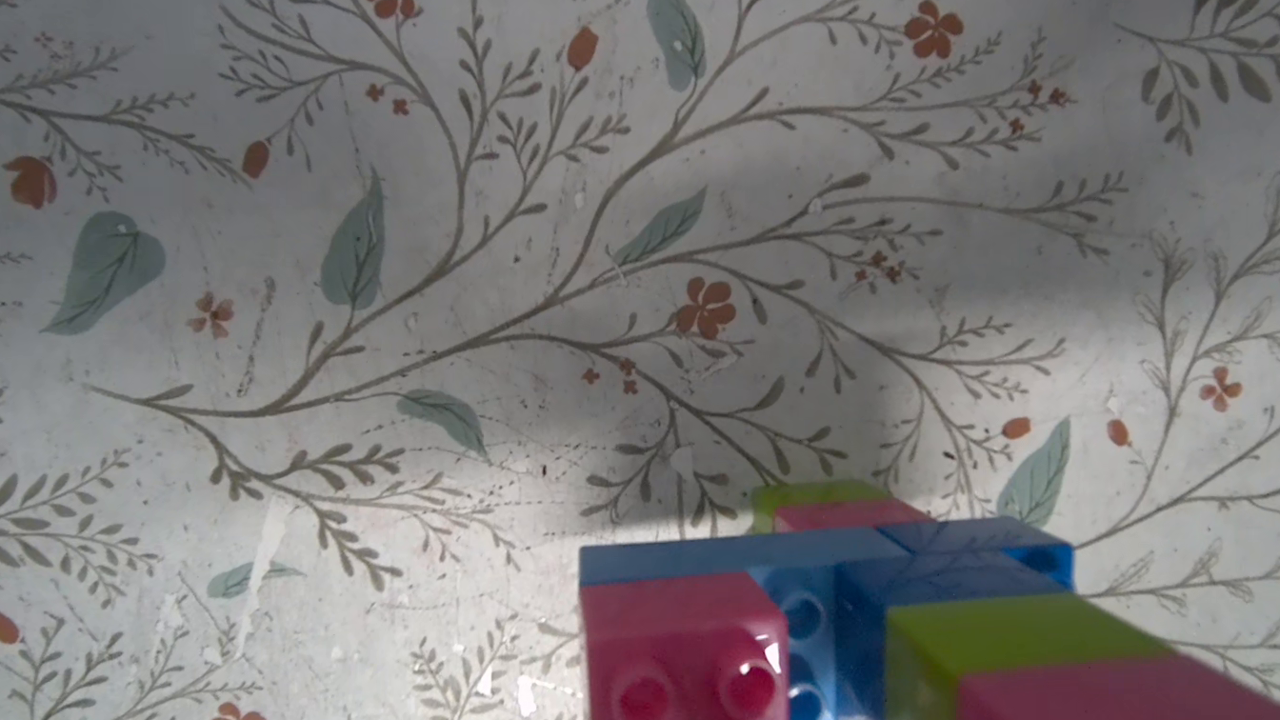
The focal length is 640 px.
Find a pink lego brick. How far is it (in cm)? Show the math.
Position in the image: (681, 640)
Opposite edges: (590, 711), (786, 698)
Size in pixels = sqrt((786 - 590)^2 + (711 - 698)^2) = 196 px
Real size ≈ 2.9 cm
Distance from the camera = focal length * real size / size in pixels = 640 * 2.9 / 196 = 9.5 cm
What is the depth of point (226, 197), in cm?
15.8
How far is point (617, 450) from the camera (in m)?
0.173
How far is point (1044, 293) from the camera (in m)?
0.179
